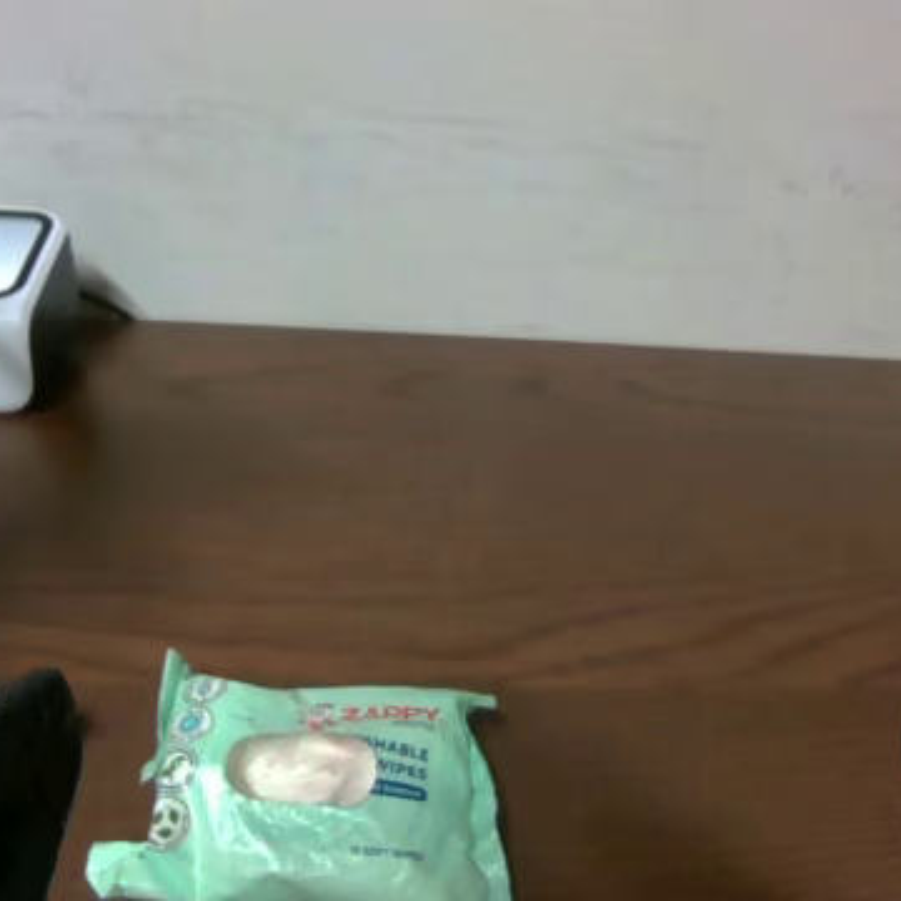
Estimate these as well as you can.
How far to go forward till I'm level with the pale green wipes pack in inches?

Approximately 3.5 in.

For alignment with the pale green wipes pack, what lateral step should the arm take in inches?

Left: 0.9 in.

